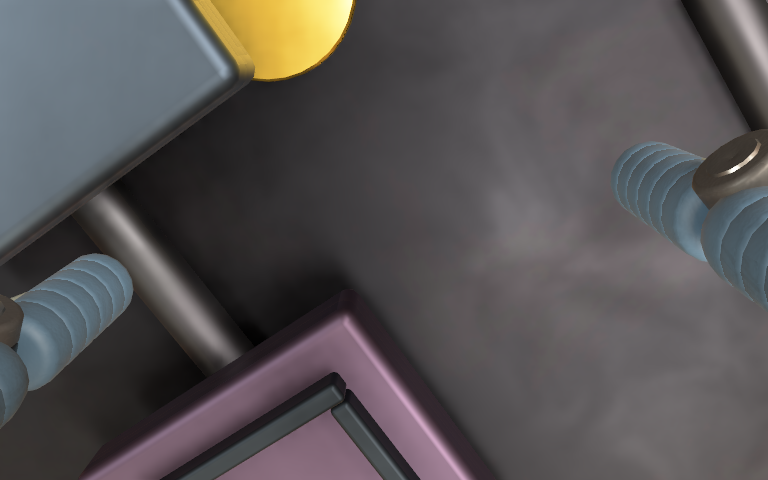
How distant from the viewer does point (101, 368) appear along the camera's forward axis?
290 mm

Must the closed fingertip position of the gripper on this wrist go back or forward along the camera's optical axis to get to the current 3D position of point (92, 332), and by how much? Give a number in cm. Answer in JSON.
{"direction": "back", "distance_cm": 2.6}

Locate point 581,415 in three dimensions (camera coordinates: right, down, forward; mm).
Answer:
(84, 75, 291)

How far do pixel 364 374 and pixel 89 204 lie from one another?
120mm

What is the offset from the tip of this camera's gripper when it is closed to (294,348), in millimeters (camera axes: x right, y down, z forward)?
(-34, 6, 76)

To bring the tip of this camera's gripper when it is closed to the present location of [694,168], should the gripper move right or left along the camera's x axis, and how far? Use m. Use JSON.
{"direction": "right", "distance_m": 0.051}

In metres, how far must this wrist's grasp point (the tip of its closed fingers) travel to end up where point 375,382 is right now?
0.08

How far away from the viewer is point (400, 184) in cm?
26.4

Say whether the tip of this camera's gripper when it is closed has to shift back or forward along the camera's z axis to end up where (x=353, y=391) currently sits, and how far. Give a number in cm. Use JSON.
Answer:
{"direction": "forward", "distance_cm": 7.9}

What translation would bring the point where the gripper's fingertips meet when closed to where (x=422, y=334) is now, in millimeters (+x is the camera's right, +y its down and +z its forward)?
(13, 7, 118)

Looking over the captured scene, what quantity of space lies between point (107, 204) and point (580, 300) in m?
0.19

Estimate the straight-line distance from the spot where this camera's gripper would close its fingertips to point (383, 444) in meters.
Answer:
0.09

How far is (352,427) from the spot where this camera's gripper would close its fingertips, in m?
0.08

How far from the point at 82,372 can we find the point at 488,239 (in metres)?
0.18

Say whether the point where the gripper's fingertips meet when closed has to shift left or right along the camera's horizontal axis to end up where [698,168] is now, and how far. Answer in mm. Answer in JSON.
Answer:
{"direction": "right", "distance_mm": 49}

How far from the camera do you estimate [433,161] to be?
26.1 centimetres

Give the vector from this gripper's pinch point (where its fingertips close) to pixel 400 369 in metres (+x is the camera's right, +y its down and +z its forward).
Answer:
(0.003, 0.015, 0.084)

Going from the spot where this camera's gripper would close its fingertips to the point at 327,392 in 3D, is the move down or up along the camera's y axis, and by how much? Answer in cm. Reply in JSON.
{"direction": "down", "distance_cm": 2.0}

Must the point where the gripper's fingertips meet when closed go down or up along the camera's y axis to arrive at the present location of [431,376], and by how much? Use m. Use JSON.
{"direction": "down", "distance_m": 0.026}

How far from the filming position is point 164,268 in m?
0.26
